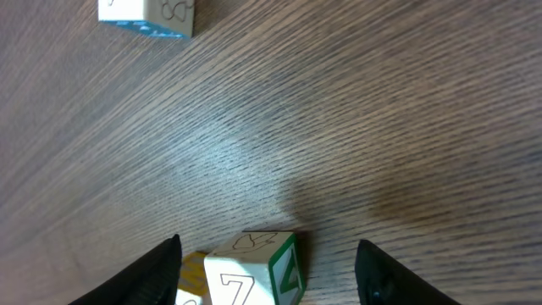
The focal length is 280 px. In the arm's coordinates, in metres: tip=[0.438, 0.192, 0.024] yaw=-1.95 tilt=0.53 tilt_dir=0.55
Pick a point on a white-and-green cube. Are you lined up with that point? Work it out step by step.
White-and-green cube: at (252, 266)
Going straight down, the gripper lands at: (298, 221)
Gap right in the image ~ -0.007 m
Gap up in the image ~ -0.009 m
Image right, in the arm's axes = (cos(yaw), sin(yaw)) = (cos(-1.95), sin(-1.95)) = (-0.370, -0.929)
Image up, in the arm's axes = (-sin(yaw), cos(yaw)) = (0.929, -0.370)
Move = gap right * image right + gap up * image up = -0.007 * (-0.370, -0.929) + (-0.009) * (0.929, -0.370) = (-0.006, 0.010) m
Goal = tip + move = (0.438, 0.192) + (-0.006, 0.010) = (0.432, 0.202) m
Distance to move = sqrt((-0.006)**2 + 0.010**2) = 0.012 m
Lined up (within 0.02 m)? 0.012 < 0.02, so yes
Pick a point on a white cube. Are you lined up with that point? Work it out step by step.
White cube: at (161, 18)
Going straight down, the gripper lands at: (298, 221)
Gap right in the image ~ -0.055 m
Gap up in the image ~ 0.088 m
Image right, in the arm's axes = (cos(yaw), sin(yaw)) = (cos(-1.95), sin(-1.95)) = (-0.370, -0.929)
Image up, in the arm's axes = (-sin(yaw), cos(yaw)) = (0.929, -0.370)
Move = gap right * image right + gap up * image up = -0.055 * (-0.370, -0.929) + 0.088 * (0.929, -0.370) = (0.102, 0.019) m
Goal = tip + move = (0.438, 0.192) + (0.102, 0.019) = (0.540, 0.211) m
Distance to move = sqrt(0.102**2 + 0.019**2) = 0.104 m
Lined up (within 0.02 m)? 0.104 >= 0.02, so no
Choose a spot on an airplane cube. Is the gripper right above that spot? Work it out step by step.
Airplane cube: at (192, 288)
Going straight down, the gripper lands at: (298, 221)
Gap right in the image ~ -0.040 m
Gap up in the image ~ -0.030 m
Image right, in the arm's axes = (cos(yaw), sin(yaw)) = (cos(-1.95), sin(-1.95)) = (-0.370, -0.929)
Image up, in the arm's axes = (-sin(yaw), cos(yaw)) = (0.929, -0.370)
Move = gap right * image right + gap up * image up = -0.040 * (-0.370, -0.929) + (-0.030) * (0.929, -0.370) = (-0.013, 0.048) m
Goal = tip + move = (0.438, 0.192) + (-0.013, 0.048) = (0.425, 0.240) m
Distance to move = sqrt((-0.013)**2 + 0.048**2) = 0.050 m
Lined up (within 0.02 m)? 0.050 >= 0.02, so no
